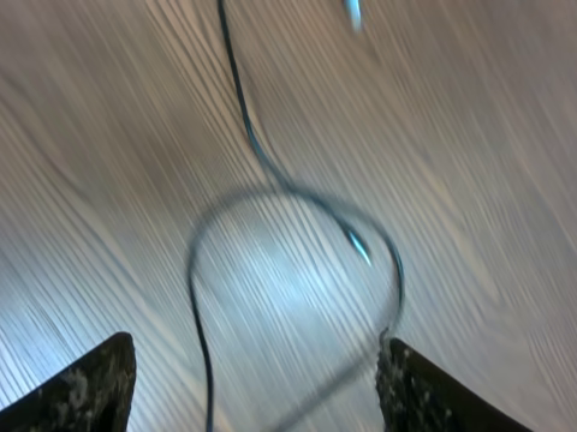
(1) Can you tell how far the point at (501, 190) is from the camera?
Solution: 38.9 centimeters
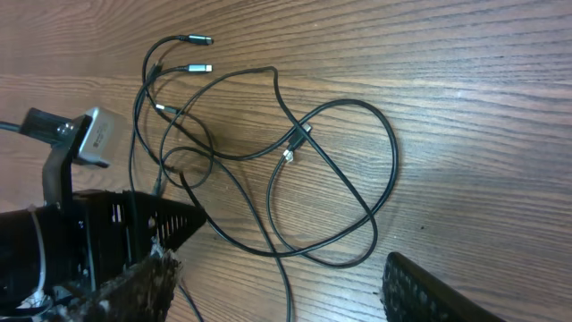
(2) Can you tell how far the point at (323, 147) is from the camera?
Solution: 29.3 centimeters
